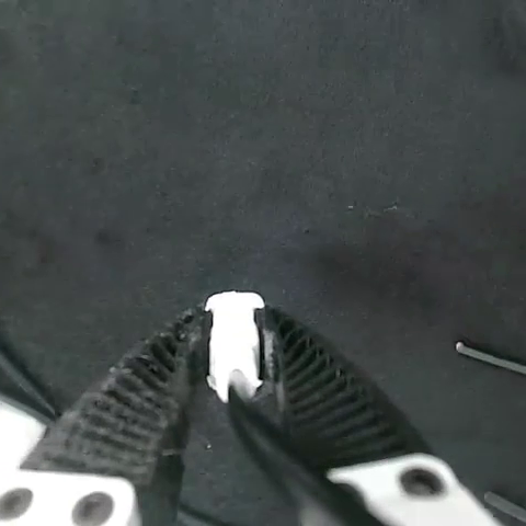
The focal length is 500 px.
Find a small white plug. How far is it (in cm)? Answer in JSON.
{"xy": [235, 334], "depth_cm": 12.2}
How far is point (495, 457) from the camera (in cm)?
19.4
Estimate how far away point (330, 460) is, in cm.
8.3
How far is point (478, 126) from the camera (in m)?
0.175
